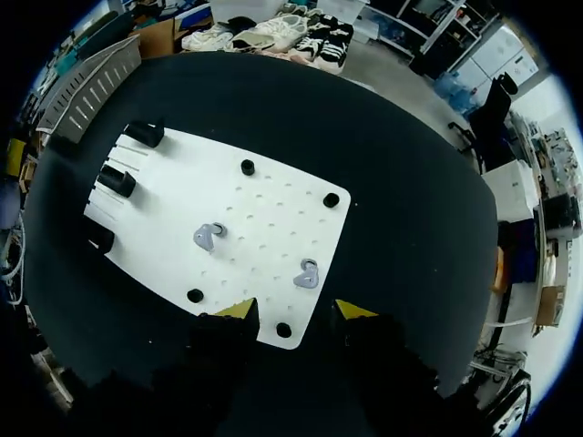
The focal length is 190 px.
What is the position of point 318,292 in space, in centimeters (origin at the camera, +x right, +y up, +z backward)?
(2.0, -5.6, -16.1)

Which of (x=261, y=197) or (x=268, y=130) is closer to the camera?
(x=261, y=197)

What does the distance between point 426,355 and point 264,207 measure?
0.286 meters

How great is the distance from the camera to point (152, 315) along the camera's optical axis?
0.458 ft

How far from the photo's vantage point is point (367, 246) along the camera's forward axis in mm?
183

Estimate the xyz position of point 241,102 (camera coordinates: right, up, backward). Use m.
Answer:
(-0.065, 0.153, -0.189)

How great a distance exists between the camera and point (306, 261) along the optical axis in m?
0.154

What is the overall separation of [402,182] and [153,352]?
13.74 inches

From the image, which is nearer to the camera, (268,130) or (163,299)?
(163,299)

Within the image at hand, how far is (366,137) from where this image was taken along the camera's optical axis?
206 mm

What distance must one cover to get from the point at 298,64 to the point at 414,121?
0.205 m

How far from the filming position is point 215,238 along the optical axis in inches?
6.08

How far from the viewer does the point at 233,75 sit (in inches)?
7.73

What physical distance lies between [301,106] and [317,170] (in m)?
0.093

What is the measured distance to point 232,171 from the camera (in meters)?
0.166

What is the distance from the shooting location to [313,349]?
0.159 metres

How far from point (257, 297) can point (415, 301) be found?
179 millimetres

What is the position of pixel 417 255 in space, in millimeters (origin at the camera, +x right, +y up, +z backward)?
(144, -32, -192)

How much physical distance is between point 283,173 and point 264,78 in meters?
0.159

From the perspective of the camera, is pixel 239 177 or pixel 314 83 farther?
pixel 314 83

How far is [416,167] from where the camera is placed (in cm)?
21.3
